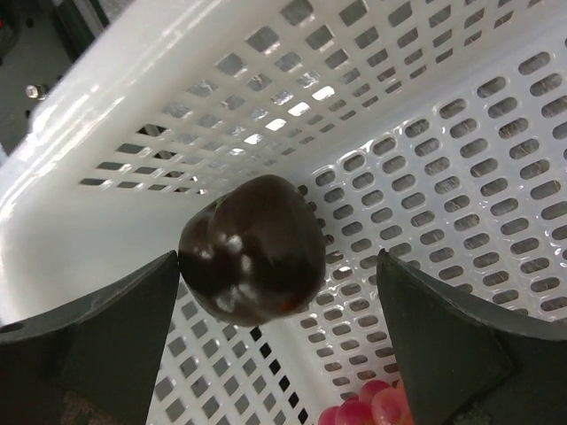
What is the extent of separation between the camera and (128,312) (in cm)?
9.9

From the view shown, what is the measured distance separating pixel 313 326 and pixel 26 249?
0.14 meters

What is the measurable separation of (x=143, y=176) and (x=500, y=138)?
0.14 meters

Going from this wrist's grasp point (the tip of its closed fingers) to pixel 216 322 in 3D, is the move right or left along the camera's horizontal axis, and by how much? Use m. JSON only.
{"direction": "left", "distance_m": 0.031}

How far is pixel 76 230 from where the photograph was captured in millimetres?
130

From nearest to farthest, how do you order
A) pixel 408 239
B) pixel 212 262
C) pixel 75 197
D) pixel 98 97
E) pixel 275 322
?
pixel 98 97, pixel 75 197, pixel 212 262, pixel 408 239, pixel 275 322

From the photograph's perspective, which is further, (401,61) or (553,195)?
(553,195)

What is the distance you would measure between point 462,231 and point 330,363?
4.01 inches

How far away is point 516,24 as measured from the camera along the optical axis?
0.405 feet

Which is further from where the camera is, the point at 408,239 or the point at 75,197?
the point at 408,239

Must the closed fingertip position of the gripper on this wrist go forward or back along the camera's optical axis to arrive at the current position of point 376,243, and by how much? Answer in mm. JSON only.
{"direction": "forward", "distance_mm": 21}

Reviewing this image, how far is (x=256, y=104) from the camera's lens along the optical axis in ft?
0.36

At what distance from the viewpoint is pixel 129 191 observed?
12.9cm

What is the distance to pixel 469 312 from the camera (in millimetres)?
82

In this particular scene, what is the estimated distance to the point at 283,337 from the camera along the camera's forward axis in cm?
19.5

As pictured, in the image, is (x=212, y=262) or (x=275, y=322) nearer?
(x=212, y=262)

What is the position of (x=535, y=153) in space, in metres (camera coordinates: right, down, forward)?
(0.103, -0.024, 0.138)

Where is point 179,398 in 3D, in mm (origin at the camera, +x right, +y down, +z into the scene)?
(-44, 79, 147)

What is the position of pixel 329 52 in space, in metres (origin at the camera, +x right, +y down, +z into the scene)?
(0.013, -0.046, 0.098)

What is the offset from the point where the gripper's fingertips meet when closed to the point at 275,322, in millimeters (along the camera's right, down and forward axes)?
(-2, 40, 45)

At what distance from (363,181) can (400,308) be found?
2.65 inches

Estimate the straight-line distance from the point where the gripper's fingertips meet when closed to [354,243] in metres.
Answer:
0.05

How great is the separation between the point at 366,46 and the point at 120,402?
0.405 feet

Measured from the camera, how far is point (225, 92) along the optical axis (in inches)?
3.83

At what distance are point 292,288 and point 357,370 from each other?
8.5 cm

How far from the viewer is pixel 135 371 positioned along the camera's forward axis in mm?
103

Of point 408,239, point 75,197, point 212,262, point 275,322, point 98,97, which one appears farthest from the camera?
point 275,322
